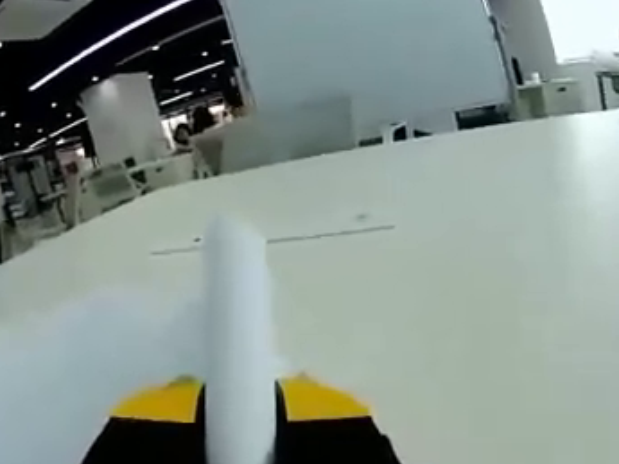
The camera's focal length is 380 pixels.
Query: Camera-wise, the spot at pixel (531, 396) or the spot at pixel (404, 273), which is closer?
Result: spot at pixel (531, 396)
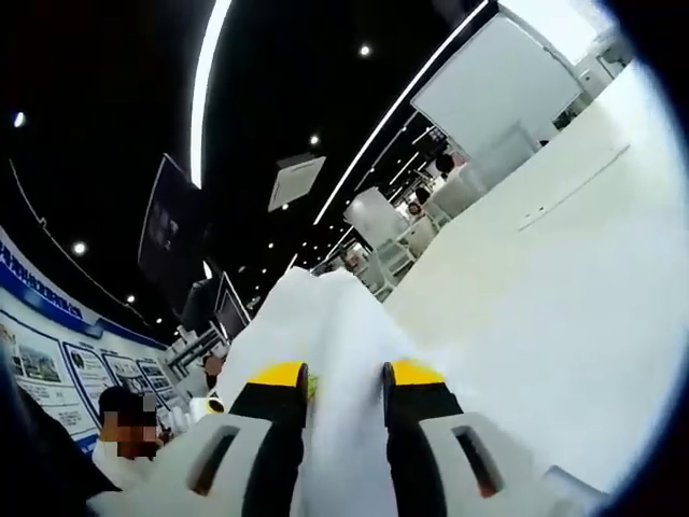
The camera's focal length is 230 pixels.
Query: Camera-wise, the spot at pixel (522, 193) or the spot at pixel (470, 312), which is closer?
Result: spot at pixel (470, 312)
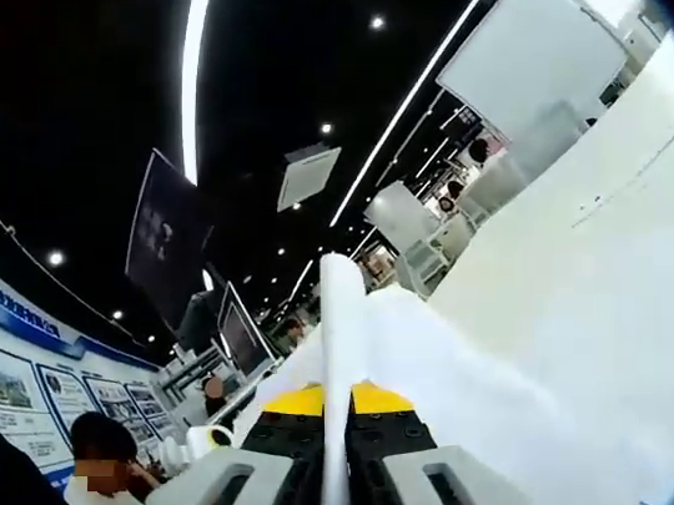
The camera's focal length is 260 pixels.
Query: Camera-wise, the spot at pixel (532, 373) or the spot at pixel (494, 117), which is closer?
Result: spot at pixel (532, 373)
